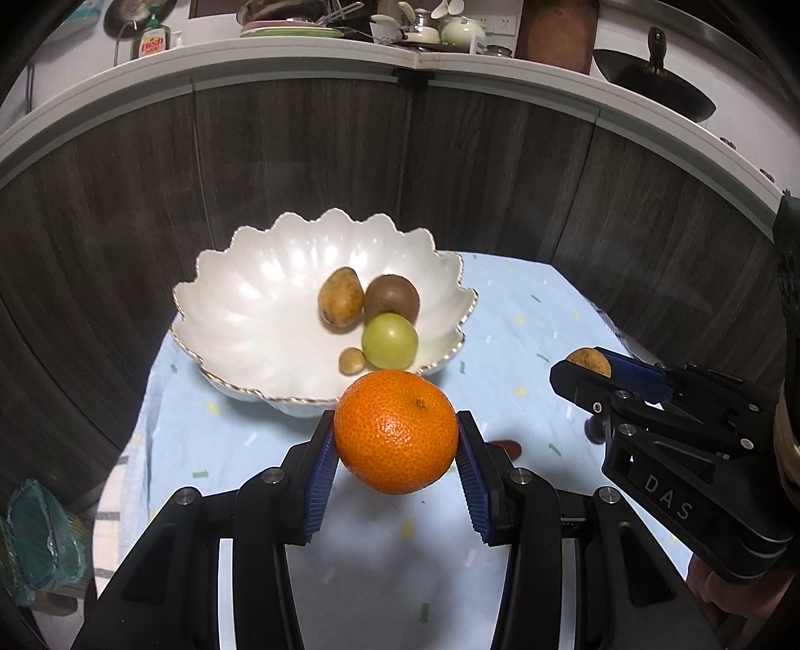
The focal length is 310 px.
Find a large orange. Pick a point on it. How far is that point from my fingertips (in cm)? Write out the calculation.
Where the fingertips would meet: at (395, 420), depth ≈ 13.1 cm
Large orange: at (396, 431), depth ≈ 9.2 cm
Forward = object depth - fingertip depth = 9.2 - 13.1 = -3.9 cm
Right of the fingertips ≈ 0.0 cm
Down from the fingertips ≈ -0.7 cm
Straight-line distance = √(forward² + right² + down²) = √((-3.9)² + 0.0² + (-0.7)²) = 4.0 cm
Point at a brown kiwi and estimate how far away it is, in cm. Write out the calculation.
Position in the image: (391, 298)
Edge pixels: (364, 298), (420, 300)
Apparent span = √((420 - 364)² + (300 - 298)²) = 56 px
Physical span ≈ 5.3 cm
Distance = focal length × physical span / apparent span = 310 × 5.3 / 56 = 29.3 cm
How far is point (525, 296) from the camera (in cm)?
39.3
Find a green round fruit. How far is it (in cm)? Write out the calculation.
Position in the image: (389, 341)
Edge pixels: (361, 340), (419, 343)
Apparent span = √((419 - 361)² + (343 - 340)²) = 58 px
Physical span ≈ 4.7 cm
Distance = focal length × physical span / apparent span = 310 × 4.7 / 58 = 25.1 cm
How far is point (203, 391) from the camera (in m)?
0.24
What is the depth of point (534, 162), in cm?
42.0
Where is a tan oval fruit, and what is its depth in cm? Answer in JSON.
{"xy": [341, 296], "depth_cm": 28.1}
